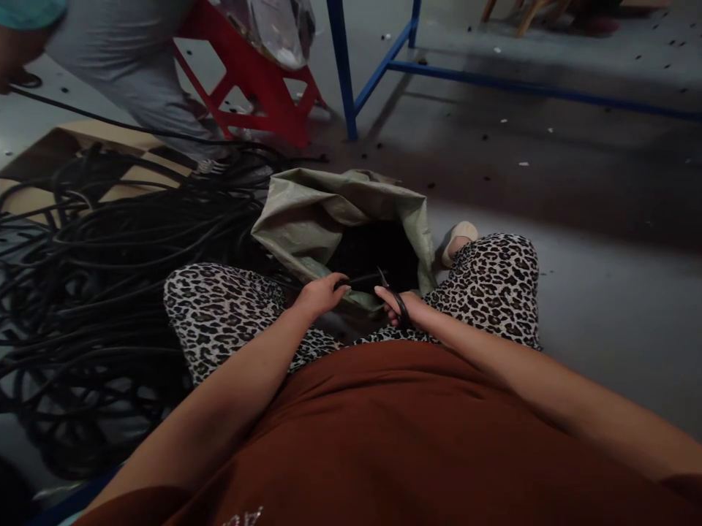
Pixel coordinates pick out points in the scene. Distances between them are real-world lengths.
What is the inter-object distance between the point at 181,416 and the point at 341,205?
1.593 feet

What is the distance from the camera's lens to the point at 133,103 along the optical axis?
68.4 centimetres

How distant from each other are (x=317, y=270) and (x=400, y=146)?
83.1 centimetres

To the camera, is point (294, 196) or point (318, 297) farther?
point (294, 196)

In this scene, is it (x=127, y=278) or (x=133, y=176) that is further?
(x=133, y=176)

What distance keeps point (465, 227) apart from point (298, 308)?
681mm

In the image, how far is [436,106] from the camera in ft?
3.325

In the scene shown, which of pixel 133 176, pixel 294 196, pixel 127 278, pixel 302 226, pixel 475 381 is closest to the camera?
pixel 475 381

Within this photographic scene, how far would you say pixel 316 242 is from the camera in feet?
1.982

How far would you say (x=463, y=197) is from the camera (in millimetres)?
862

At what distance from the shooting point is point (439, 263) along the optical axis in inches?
30.42

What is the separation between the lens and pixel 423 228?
1.677 ft

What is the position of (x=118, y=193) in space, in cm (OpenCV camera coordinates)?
(-75.0, -30.4, 83.7)

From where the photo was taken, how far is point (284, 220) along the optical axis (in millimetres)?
518

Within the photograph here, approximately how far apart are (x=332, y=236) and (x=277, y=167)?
591 millimetres

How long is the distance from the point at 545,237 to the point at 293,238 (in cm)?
90.3

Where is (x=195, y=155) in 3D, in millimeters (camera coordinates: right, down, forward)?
(-551, -512, 885)

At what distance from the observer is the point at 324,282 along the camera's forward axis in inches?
16.64

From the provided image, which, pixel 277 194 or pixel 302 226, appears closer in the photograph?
pixel 277 194

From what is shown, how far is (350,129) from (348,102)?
118 mm

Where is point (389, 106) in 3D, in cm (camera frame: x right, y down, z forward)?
(18.1, -96.4, 104.1)

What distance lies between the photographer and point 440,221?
82.6 cm

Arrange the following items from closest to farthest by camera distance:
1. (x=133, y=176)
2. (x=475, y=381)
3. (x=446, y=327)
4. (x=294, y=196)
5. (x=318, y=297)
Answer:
(x=475, y=381), (x=446, y=327), (x=318, y=297), (x=294, y=196), (x=133, y=176)
